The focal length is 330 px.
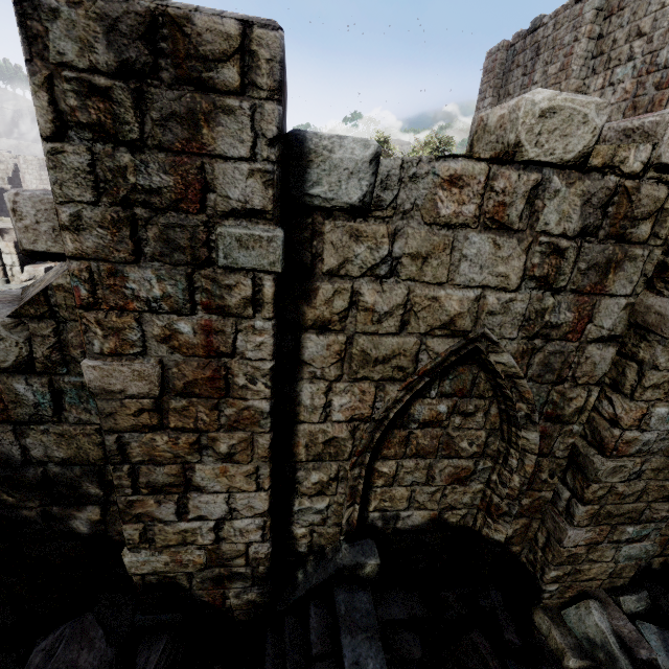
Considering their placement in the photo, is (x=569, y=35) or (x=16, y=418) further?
(x=569, y=35)

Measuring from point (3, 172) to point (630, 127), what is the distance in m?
30.8

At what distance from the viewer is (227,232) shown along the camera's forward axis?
211cm

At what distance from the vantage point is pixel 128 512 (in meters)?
2.91

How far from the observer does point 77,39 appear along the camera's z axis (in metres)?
1.69

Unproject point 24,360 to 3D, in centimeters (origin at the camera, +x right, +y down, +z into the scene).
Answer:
(-241, 20, 260)

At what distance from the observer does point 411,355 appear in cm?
306

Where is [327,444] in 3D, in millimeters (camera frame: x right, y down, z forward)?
(-68, 1100, 3338)

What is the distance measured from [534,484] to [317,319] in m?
3.33

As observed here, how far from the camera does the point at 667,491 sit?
12.2 feet

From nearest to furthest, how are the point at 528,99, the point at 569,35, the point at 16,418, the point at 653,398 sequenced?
the point at 528,99, the point at 16,418, the point at 653,398, the point at 569,35

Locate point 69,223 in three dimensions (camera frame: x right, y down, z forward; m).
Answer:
(-1.58, -0.67, 2.00)

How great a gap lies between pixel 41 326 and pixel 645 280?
16.8ft

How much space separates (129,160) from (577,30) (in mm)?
14600

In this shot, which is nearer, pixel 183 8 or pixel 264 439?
pixel 183 8

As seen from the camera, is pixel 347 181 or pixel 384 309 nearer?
pixel 347 181

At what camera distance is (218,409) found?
8.62ft

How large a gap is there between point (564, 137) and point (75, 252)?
346 cm

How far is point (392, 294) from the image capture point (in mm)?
2807

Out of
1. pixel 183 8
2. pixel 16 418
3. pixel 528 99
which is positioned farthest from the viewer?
pixel 16 418

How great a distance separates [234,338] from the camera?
7.93 feet

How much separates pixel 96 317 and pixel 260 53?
6.19ft

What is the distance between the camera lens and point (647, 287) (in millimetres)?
3064
